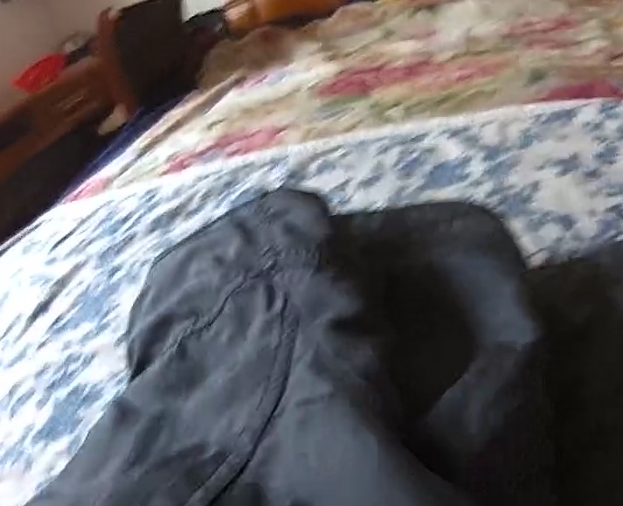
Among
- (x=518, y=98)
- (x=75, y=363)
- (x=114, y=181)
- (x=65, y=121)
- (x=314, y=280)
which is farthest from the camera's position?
(x=65, y=121)

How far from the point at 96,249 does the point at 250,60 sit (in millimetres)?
998

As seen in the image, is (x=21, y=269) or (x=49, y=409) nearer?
(x=49, y=409)

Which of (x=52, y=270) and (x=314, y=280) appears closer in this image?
(x=314, y=280)

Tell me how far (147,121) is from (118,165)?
27.4 centimetres

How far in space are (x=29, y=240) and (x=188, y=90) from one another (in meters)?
0.780

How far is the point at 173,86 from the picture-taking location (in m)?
1.489

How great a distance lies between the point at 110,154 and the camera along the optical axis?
3.811 feet

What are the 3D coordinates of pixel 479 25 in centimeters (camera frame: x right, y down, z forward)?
(37.9, -55.5, 115.8)

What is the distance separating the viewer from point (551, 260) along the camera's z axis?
0.315m

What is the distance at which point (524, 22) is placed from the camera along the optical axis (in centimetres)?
107.2

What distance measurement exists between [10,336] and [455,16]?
1.197 metres

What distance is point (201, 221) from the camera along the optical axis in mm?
592

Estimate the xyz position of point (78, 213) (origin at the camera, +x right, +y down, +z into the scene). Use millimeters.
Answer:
(-382, -78, 830)

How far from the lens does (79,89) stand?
172.7 centimetres

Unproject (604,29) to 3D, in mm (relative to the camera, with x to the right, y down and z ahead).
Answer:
(513, -437, 822)

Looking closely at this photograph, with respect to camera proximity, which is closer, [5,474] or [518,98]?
[5,474]

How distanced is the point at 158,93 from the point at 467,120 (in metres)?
1.088

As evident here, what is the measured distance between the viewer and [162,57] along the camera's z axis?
1469 mm

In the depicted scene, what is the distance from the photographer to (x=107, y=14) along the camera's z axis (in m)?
1.208

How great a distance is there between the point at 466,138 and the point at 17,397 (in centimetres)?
49.5

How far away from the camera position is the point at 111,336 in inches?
17.29

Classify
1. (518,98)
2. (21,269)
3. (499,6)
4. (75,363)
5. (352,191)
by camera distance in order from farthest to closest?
(499,6) → (21,269) → (518,98) → (352,191) → (75,363)
